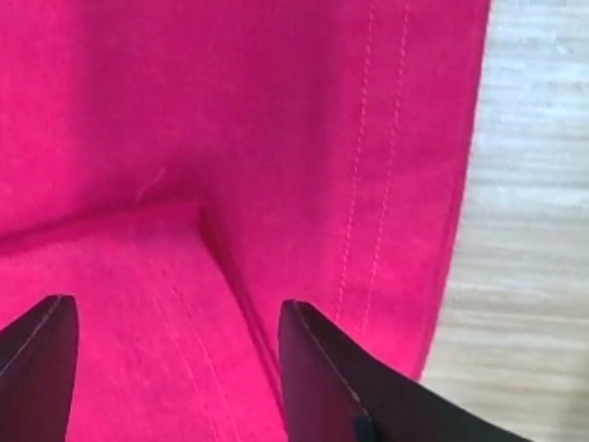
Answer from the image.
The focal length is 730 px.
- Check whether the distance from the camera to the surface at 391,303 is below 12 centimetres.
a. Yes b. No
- b. No
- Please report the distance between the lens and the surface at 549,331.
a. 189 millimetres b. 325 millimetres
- a. 189 millimetres
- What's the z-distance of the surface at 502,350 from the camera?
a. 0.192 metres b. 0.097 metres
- a. 0.192 metres
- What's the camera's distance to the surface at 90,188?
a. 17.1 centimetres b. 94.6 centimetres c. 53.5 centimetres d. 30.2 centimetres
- a. 17.1 centimetres
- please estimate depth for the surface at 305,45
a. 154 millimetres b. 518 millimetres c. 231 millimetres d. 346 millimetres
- a. 154 millimetres
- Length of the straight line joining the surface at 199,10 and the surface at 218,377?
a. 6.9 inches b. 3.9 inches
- b. 3.9 inches
